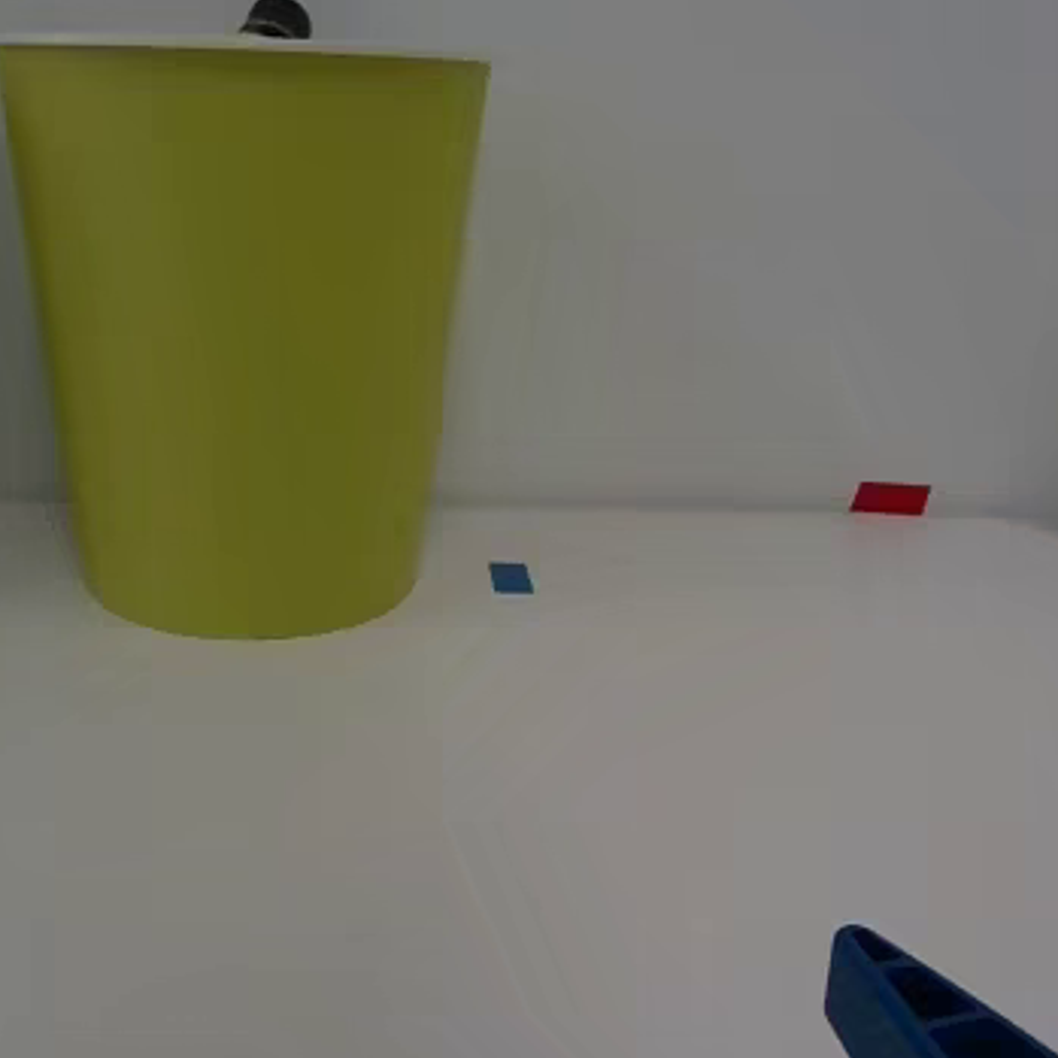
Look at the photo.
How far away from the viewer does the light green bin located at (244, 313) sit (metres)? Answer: around 0.439 m
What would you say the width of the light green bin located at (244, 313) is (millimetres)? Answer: around 163 mm
